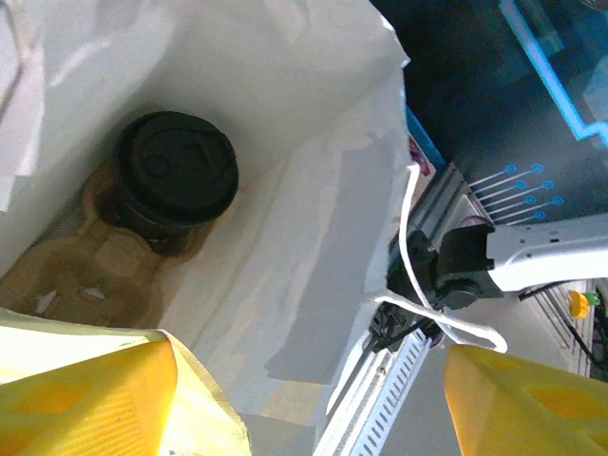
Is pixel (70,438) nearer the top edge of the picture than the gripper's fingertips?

No.

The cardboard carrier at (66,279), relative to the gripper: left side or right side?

Going by the photo, left.

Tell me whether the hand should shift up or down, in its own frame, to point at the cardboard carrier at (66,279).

To aim directly at the cardboard carrier at (66,279), the end effector must shift, in its own frame, down.

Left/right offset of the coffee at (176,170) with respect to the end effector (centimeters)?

Roughly 9.1 cm to the left for the coffee at (176,170).

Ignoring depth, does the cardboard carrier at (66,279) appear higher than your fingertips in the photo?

Yes.

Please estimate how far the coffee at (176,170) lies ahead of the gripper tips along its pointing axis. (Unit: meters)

About 0.171 m, forward only.

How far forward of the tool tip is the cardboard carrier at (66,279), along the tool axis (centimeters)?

16.4 cm.

